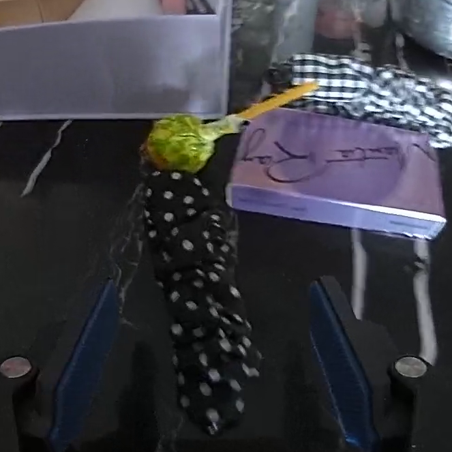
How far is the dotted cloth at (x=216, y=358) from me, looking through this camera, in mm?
113

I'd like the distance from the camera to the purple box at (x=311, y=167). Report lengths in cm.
16.9

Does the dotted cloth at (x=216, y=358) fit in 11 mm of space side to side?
no

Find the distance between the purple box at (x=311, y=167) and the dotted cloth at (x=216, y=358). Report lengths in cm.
8.8

